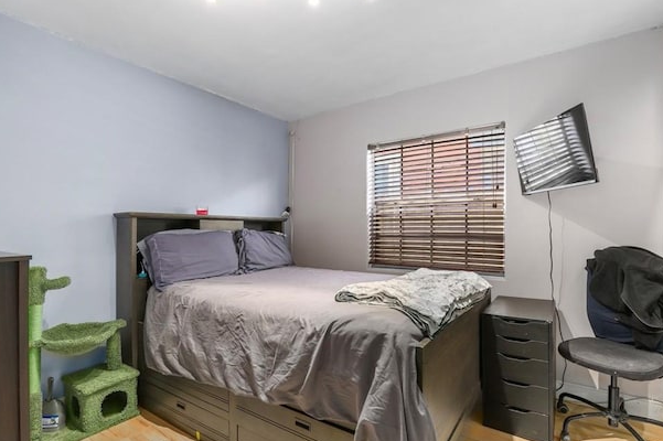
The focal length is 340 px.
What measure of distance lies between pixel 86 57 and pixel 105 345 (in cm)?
199

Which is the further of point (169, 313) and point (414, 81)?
point (414, 81)

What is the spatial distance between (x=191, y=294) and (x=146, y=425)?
87 centimetres

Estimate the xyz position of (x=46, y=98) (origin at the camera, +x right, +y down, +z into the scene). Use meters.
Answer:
(-1.82, -0.78, 2.18)

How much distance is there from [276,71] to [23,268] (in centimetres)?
217

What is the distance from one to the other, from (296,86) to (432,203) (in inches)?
63.9

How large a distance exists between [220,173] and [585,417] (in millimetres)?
3256

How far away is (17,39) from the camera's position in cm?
208

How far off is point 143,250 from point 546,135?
9.63 feet

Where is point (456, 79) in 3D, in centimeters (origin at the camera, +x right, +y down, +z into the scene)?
(106, -119, 288)

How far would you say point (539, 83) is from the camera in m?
2.53

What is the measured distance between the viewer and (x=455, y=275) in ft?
7.32

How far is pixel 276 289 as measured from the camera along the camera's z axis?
2.10 metres

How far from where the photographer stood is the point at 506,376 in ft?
6.54

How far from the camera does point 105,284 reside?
7.96ft

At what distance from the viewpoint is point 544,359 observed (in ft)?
6.17

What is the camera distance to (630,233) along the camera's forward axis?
2215 mm

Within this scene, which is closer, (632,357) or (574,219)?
(632,357)

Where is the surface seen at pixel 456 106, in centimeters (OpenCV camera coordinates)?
(106, -97, 289)

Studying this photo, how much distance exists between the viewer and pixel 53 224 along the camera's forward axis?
7.19 feet

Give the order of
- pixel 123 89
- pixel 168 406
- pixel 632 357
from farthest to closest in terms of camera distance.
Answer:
pixel 123 89, pixel 168 406, pixel 632 357

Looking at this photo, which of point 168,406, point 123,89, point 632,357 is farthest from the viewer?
point 123,89

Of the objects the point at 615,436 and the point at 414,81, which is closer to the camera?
the point at 615,436
